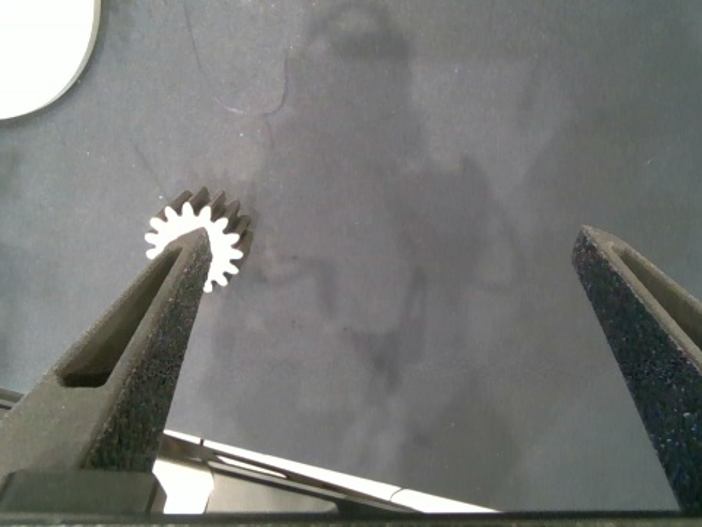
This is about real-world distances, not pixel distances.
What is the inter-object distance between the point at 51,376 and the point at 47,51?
0.711 ft

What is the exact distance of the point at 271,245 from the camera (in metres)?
0.28

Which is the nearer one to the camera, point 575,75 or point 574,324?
point 575,75

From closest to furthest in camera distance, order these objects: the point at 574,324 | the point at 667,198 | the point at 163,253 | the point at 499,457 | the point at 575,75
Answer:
the point at 163,253
the point at 575,75
the point at 667,198
the point at 574,324
the point at 499,457

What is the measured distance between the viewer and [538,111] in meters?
0.25

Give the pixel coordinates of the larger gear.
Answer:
(209, 233)

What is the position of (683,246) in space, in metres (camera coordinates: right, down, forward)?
(0.194, -0.010, 0.276)

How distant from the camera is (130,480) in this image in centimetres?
6.2

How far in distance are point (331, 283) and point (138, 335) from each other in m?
0.20

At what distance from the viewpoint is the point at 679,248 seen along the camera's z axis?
27.6cm

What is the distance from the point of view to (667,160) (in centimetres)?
25.5

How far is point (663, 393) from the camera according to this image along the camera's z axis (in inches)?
3.49

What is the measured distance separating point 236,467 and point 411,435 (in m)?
0.17

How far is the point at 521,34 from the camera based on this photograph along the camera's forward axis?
0.23m

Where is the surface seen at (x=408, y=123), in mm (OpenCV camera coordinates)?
(30, -73, 248)

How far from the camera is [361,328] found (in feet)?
0.98

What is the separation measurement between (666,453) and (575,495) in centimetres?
32.7

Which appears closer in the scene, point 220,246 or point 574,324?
point 220,246
